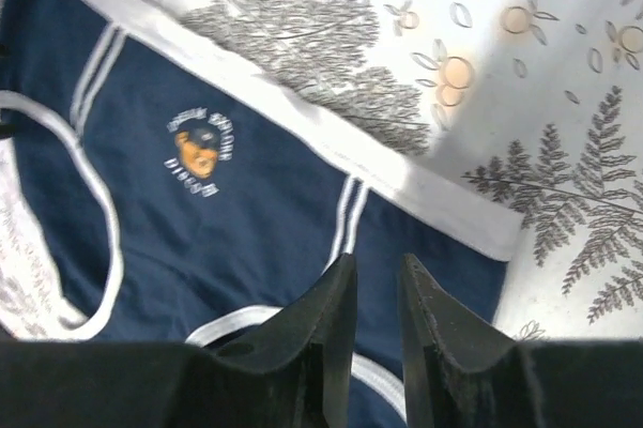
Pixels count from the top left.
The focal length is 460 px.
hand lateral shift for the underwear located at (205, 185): left by 77 mm
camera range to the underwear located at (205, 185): 208 mm
